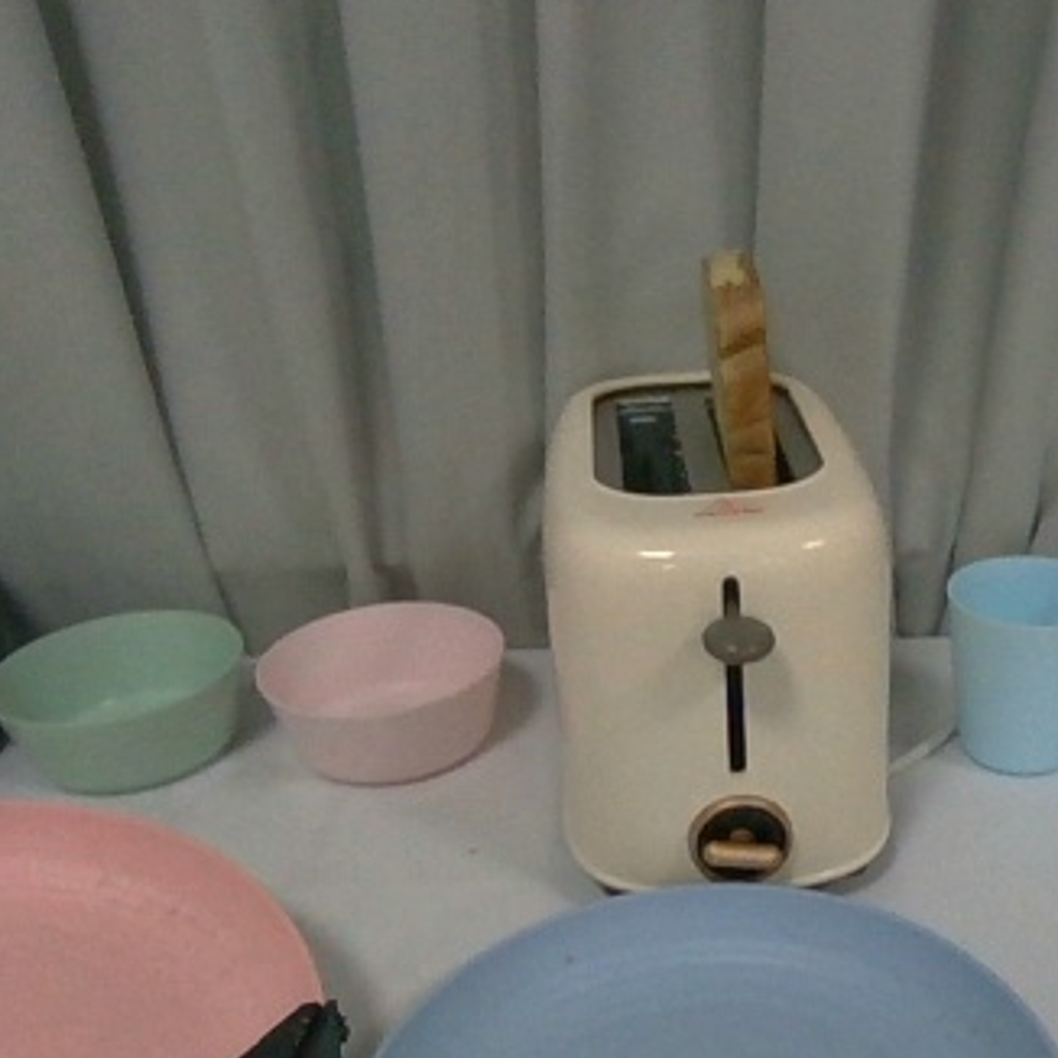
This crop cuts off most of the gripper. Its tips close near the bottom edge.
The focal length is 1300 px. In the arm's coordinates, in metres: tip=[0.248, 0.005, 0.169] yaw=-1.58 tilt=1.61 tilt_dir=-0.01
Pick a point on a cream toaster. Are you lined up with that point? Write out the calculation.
Cream toaster: at (718, 615)
Spot straight below the gripper: below the image
Offset right in the image ~ -0.011 m
Offset up in the image ~ 0.344 m
Image right, in the arm's axes = (cos(yaw), sin(yaw)) = (cos(-1.58), sin(-1.58)) = (-0.009, -1.000)
Image up, in the arm's axes = (-sin(yaw), cos(yaw)) = (1.000, -0.009)
Move = offset right * image right + offset up * image up = -0.011 * (-0.009, -1.000) + 0.344 * (1.000, -0.009) = (0.344, 0.008) m
Target = tip + move = (0.248, 0.005) + (0.344, 0.008) = (0.592, 0.013) m
Length of the move = sqrt(0.344**2 + 0.008**2) = 0.344 m
Lined up (within 0.02 m)? 0.344 >= 0.02, so no
